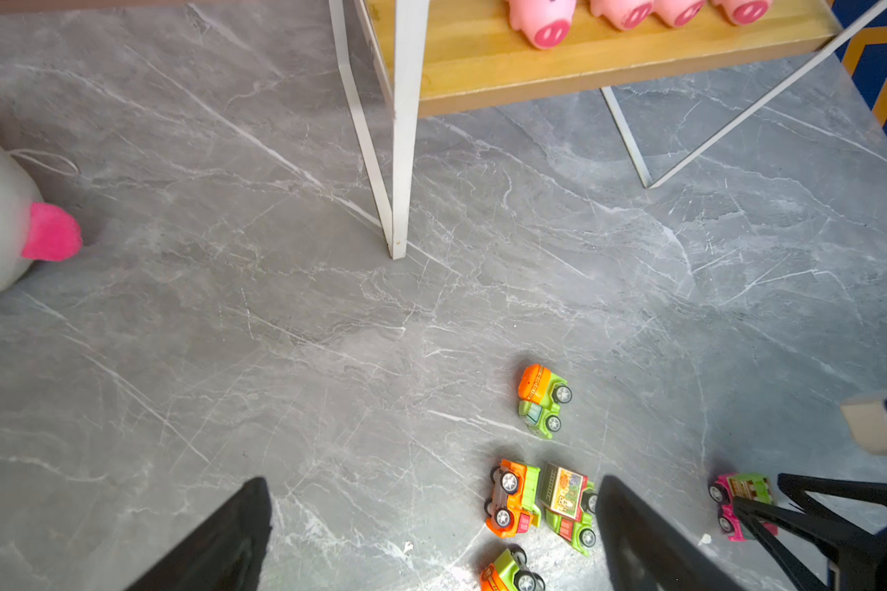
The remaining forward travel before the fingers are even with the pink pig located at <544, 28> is 13.7 cm.
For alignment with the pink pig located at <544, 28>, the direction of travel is right.
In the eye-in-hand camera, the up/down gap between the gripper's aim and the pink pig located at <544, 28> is 12.3 cm up.
